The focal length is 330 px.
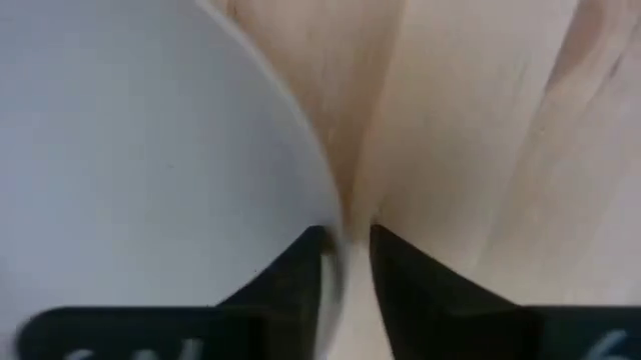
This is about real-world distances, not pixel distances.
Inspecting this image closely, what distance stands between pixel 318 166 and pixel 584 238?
8.4 cm

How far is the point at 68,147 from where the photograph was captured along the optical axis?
0.370 ft

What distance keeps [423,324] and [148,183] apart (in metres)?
0.099

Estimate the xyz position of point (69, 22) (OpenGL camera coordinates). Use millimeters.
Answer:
(-75, 48, -97)

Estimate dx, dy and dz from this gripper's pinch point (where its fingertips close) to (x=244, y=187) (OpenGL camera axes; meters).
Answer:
(-0.035, 0.017, -0.001)

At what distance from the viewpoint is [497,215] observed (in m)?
0.100

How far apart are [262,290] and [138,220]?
0.079 metres

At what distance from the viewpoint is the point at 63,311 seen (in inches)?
1.41

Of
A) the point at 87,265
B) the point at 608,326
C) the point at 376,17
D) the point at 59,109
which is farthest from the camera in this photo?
the point at 87,265

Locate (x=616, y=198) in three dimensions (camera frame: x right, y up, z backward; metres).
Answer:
(0.086, -0.005, -0.093)

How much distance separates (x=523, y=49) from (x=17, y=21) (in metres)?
0.146

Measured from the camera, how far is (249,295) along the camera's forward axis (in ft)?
0.205

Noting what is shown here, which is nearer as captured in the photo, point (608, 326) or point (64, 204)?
point (608, 326)

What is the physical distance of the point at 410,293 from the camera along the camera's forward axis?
7.3 cm

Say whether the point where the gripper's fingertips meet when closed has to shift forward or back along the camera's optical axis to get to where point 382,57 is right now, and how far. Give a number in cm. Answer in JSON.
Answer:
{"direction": "back", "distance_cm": 1.8}

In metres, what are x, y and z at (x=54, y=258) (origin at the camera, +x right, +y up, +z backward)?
(-0.107, -0.031, -0.131)

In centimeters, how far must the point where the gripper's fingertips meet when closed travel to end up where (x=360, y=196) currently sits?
1.5

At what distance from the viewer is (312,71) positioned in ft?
0.311

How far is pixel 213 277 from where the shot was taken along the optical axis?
0.408 feet

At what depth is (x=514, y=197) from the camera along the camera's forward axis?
0.098 meters

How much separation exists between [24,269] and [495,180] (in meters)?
0.182

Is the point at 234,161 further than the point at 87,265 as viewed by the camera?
No

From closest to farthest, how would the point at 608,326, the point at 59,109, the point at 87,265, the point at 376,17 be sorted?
the point at 608,326 < the point at 376,17 < the point at 59,109 < the point at 87,265

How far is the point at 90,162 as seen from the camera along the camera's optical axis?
0.114 metres

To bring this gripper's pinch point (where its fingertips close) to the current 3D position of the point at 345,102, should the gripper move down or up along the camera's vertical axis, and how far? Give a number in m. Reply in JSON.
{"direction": "up", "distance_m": 0.042}

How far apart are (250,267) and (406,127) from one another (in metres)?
0.074

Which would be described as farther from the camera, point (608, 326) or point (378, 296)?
point (378, 296)
